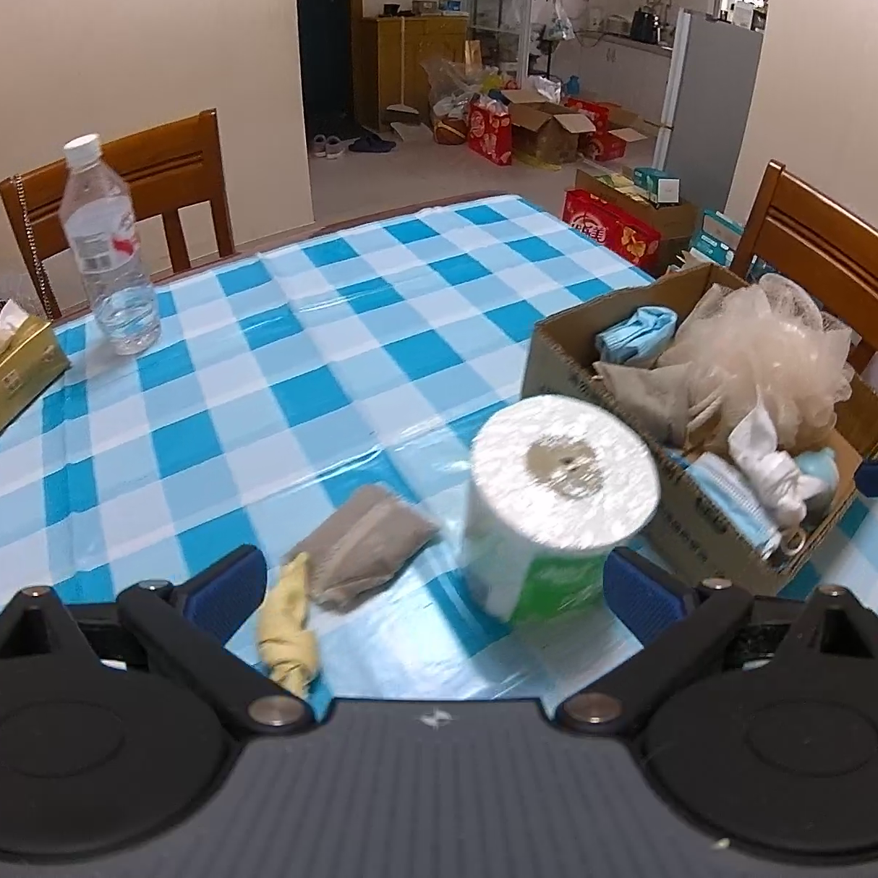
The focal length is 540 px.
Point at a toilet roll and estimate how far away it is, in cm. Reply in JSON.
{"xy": [557, 503], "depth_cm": 25.2}
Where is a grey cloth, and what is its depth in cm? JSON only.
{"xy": [369, 546], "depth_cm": 32.4}
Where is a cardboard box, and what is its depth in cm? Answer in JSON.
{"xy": [716, 546], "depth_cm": 28.5}
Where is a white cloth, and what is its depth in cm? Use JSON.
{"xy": [766, 466], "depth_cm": 29.7}
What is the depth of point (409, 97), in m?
3.293
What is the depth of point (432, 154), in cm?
305.8
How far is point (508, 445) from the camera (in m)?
0.277
